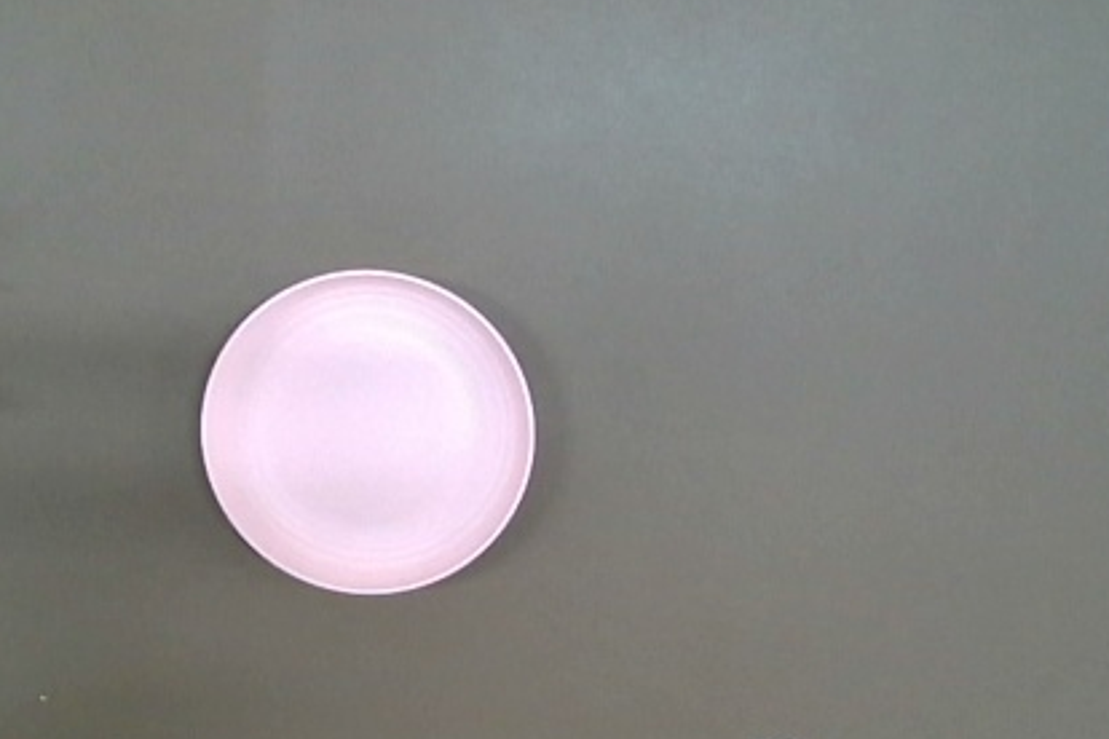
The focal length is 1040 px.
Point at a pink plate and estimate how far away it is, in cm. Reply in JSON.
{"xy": [368, 429], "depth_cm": 63.4}
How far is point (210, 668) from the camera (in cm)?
66.5
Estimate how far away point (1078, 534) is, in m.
0.669
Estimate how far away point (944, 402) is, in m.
0.651
